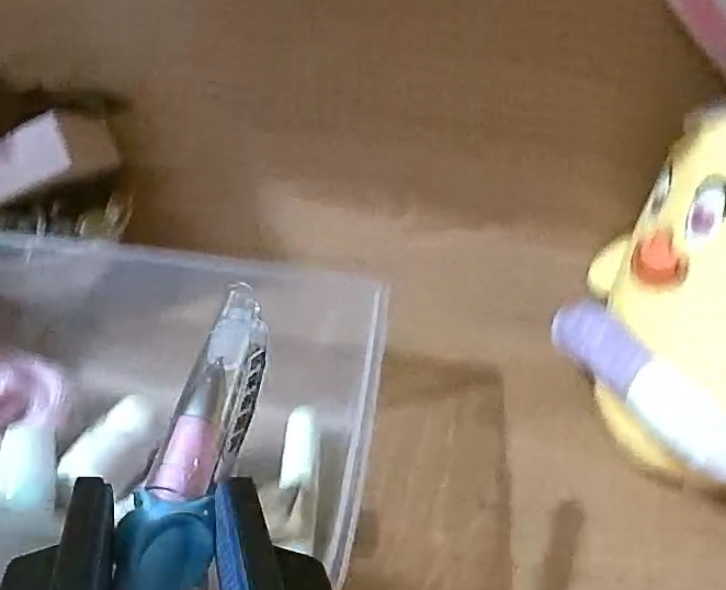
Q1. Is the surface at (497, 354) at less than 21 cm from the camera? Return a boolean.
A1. False

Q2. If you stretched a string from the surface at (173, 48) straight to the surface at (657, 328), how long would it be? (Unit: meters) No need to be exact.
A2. Around 0.30 m.

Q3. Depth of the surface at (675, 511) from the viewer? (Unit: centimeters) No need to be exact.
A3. Around 30 cm.

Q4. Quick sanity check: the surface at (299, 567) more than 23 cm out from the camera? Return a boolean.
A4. False

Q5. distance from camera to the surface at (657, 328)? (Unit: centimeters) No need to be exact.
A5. Around 28 cm.

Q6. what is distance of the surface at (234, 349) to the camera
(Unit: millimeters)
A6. Around 142 mm.

